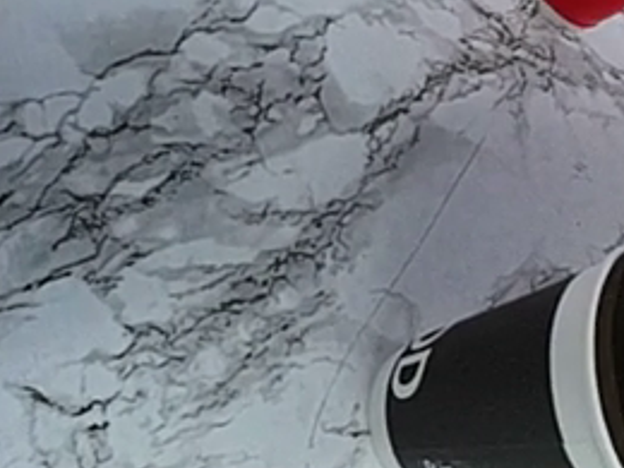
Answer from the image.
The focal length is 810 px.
1. Can you tell how far the spot at pixel (82,303) is from the camera?
A. 24.5 cm
B. 52.1 cm
C. 35.7 cm
A
2. Give the depth of the spot at pixel (507,382) relative to the camera.
A. 24.1 cm
B. 11.2 cm
C. 52.0 cm
A
3. Which one is more in the foreground, the spot at pixel (375,430) or the spot at pixel (505,450)?
A. the spot at pixel (505,450)
B. the spot at pixel (375,430)
A
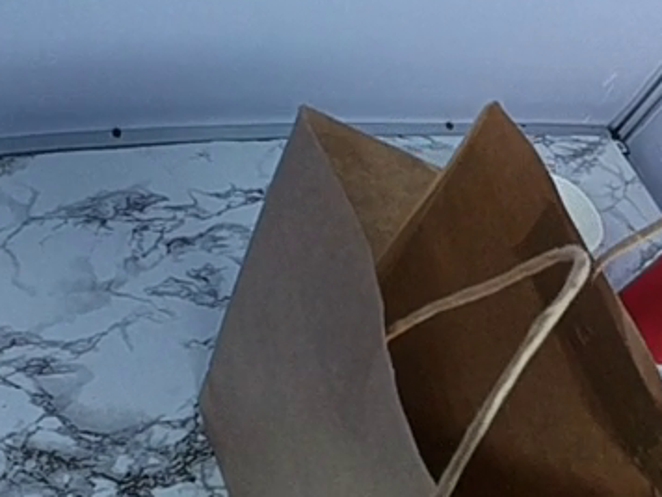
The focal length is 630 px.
4. Can you tell how far the spot at pixel (92,404) is from the camera?
A. 21.5 cm
B. 44.4 cm
B
5. Give the depth of the spot at pixel (642,311) relative to the camera.
A. 93.7 cm
B. 62.2 cm
B
6. Which one is more in the foreground, the spot at pixel (573,399) or the spot at pixel (653,138)?
A. the spot at pixel (573,399)
B. the spot at pixel (653,138)
A
